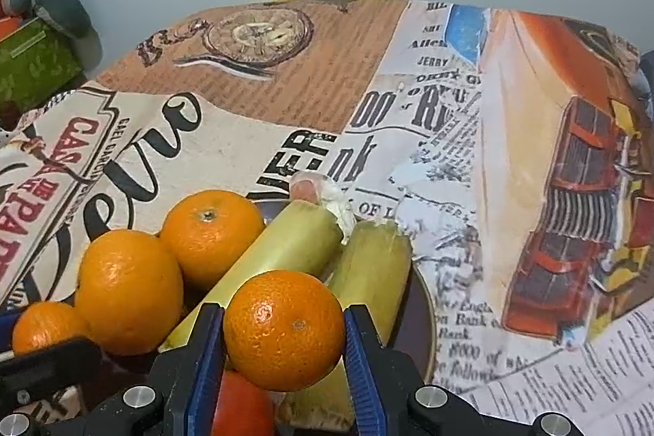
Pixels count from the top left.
Query: What distance is there between the orange at x=283, y=322 and the newspaper-print cloth at x=585, y=298 (centimeters)?
Result: 20.0cm
Query: How wide is the orange at x=283, y=322 where the fingers would close on it (centimeters)?
Result: 3.1cm
Query: The orange at x=283, y=322 — depth (centimeters)?
Result: 10.1cm
